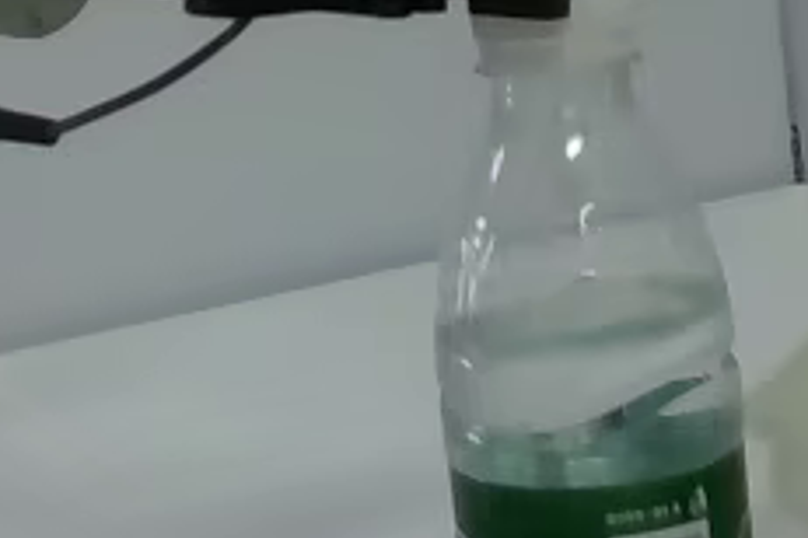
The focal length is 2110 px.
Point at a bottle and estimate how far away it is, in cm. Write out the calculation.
Location: (592, 382)
Endpoints: (448, 439), (741, 415)
Apparent size = √((741 − 448)² + (439 − 415)²) = 294 px
Physical size ≈ 5.6 cm
Distance = focal length × physical size ÷ apparent size = 2110 × 5.6 ÷ 294 = 40.2 cm
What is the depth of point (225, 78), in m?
0.91
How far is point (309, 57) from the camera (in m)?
0.93
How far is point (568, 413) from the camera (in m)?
0.39
